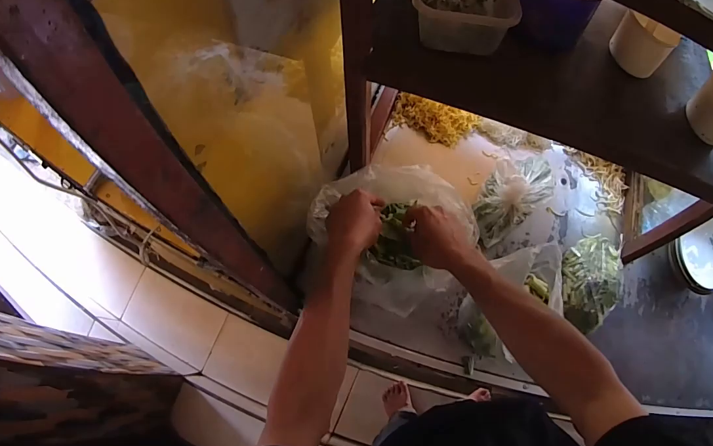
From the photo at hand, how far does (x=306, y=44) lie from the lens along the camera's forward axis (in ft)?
1.431

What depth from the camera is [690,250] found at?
0.581 metres

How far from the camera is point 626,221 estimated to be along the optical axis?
2.118 ft

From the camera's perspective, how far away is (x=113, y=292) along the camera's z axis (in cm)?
143.4

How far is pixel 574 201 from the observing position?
677 mm

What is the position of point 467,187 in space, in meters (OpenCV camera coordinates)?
(0.193, -0.058, 0.687)

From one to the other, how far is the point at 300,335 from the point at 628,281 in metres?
0.594

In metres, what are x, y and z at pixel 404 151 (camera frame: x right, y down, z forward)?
(0.087, -0.127, 0.719)

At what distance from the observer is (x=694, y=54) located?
0.435 m

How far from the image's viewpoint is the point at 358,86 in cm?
46.4

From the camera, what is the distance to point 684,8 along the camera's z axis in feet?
0.642

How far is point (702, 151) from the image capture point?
0.373 metres

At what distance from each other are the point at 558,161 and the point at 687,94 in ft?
1.023

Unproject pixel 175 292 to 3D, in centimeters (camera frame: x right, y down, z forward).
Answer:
(-68.9, 28.8, 143.9)
